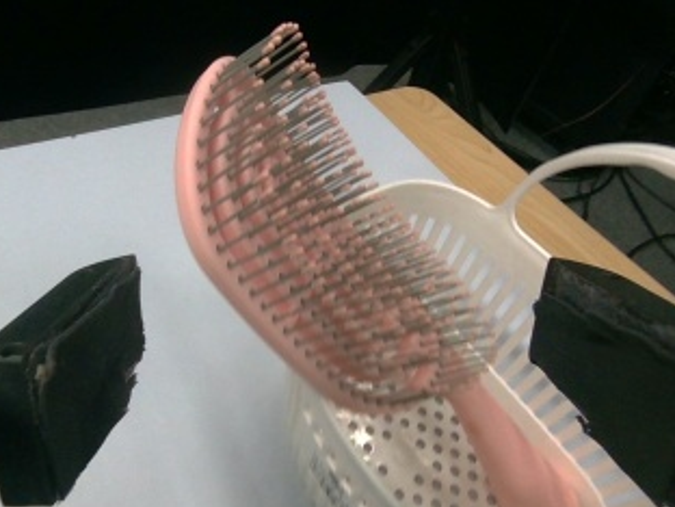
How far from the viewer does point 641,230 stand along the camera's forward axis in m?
1.41

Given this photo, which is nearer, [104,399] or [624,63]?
[104,399]

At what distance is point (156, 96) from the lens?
123.3 cm

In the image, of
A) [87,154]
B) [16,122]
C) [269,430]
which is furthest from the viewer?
[16,122]

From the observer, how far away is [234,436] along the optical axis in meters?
0.22

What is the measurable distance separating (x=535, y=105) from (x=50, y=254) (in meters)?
1.43

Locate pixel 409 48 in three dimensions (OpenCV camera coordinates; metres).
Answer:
(0.188, -0.542, 1.272)

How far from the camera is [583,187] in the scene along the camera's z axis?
1.50 m

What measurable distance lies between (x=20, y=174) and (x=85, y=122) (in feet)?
3.31

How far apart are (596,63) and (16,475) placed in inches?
59.18

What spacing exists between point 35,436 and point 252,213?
2.45 inches

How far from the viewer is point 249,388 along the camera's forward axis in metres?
0.23

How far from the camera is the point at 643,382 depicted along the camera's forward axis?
73mm

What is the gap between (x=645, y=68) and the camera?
1.21m

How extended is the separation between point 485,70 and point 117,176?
1371mm

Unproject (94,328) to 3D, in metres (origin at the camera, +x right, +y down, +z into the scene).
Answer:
(-0.038, 0.012, 0.069)

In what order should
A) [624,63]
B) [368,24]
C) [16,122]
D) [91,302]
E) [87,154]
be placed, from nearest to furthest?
[91,302] < [87,154] < [16,122] < [624,63] < [368,24]

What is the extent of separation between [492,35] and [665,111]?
568 millimetres

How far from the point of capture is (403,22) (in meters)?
1.44

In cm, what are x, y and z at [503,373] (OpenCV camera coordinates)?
(7.6, 5.6, 22.7)

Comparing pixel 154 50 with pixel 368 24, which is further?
pixel 368 24

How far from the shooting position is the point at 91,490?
19.1cm
